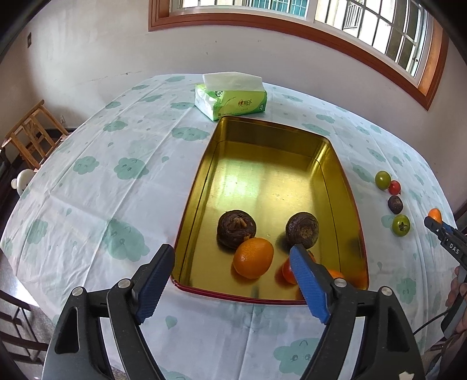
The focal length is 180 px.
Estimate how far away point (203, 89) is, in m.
0.31
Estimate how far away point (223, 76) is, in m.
0.29
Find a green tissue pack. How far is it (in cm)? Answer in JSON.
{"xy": [226, 94], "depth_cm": 30.0}
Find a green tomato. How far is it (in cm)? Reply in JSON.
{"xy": [383, 177], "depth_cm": 25.1}
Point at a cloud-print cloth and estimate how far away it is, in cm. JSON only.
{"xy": [111, 194], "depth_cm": 20.6}
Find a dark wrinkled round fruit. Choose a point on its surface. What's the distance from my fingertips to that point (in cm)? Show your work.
Where the fingertips would meet: pixel (231, 245), depth ≈ 13.1 cm
Dark wrinkled round fruit: pixel (235, 226), depth ≈ 16.9 cm
Forward = object depth - fingertip depth = 16.9 - 13.1 = 3.8 cm
Right of the fingertips ≈ 0.4 cm
Down from the fingertips ≈ -0.8 cm
Total distance = √(forward² + right² + down²) = √(3.8² + 0.4² + (-0.8)²) = 3.9 cm
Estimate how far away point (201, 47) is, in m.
0.61
